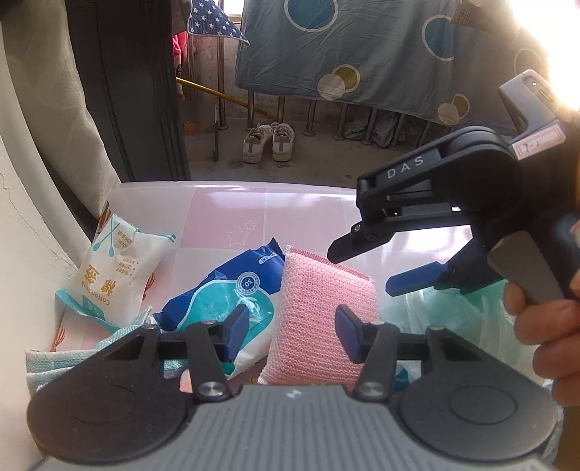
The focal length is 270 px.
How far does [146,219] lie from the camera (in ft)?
1.04

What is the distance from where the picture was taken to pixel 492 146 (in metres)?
0.08

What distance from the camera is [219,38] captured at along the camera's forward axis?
944mm

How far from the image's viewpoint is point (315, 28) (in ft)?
2.74

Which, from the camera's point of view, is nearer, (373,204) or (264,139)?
(373,204)

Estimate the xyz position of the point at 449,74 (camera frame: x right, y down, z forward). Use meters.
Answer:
(0.714, -0.789, 0.889)

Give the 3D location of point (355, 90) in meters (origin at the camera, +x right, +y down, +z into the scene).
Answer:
(0.281, -0.704, 1.047)

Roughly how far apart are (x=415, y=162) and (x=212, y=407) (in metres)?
0.12

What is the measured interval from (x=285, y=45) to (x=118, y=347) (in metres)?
1.21

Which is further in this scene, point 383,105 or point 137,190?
point 383,105

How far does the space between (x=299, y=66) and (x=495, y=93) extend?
38.48 inches

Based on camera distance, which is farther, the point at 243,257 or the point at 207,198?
the point at 207,198

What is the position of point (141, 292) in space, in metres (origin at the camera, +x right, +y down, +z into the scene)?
(-0.159, 0.048, 0.251)

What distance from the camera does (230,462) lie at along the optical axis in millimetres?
37

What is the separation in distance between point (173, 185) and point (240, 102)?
1034mm

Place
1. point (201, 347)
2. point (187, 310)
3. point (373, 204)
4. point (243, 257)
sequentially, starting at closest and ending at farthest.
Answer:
point (201, 347) < point (373, 204) < point (187, 310) < point (243, 257)

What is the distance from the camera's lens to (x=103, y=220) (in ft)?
1.01

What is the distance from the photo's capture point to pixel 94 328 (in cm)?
22.6

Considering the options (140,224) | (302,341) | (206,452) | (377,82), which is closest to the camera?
(206,452)

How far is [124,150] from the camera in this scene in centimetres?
42.1

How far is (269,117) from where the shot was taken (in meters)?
1.28

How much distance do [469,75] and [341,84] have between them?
63.5 cm

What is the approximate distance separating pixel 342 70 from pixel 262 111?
466 mm
